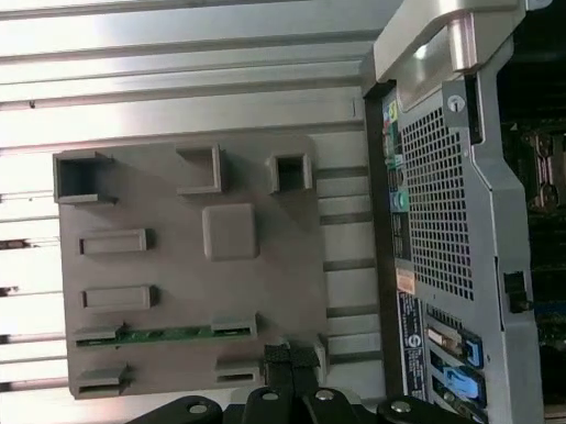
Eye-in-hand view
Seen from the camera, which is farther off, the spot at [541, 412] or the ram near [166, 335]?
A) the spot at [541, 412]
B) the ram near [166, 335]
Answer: B)
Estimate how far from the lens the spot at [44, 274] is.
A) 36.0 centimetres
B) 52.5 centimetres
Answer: A)
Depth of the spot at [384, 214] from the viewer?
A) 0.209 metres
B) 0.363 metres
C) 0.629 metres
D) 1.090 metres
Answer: B)
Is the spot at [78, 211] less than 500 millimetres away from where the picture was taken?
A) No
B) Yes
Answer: B)
